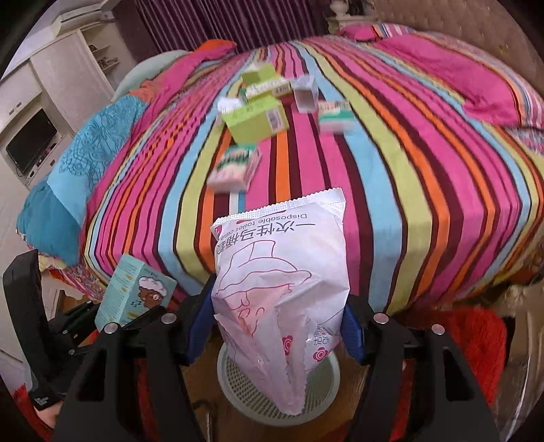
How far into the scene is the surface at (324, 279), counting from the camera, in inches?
3.5in

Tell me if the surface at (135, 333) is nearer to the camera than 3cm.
no

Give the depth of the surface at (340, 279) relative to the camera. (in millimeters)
92mm

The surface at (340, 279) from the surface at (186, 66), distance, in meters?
1.107m

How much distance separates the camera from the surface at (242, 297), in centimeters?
9.0cm

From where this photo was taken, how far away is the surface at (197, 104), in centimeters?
54.3cm

